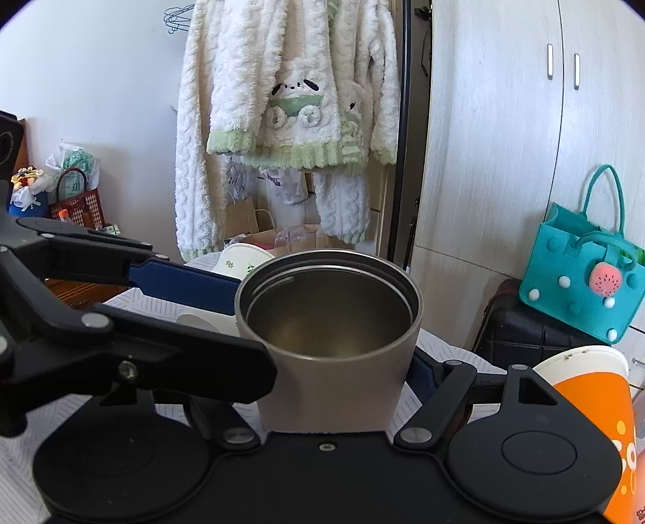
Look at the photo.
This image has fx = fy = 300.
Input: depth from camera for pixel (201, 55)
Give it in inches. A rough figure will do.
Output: around 24 in
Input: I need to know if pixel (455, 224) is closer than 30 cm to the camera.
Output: no
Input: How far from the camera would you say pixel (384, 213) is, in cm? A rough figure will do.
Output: around 103 cm
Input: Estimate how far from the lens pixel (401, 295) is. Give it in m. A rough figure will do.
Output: around 0.13 m
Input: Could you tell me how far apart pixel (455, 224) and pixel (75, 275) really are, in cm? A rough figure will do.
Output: around 83 cm
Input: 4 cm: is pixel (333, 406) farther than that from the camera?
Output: yes
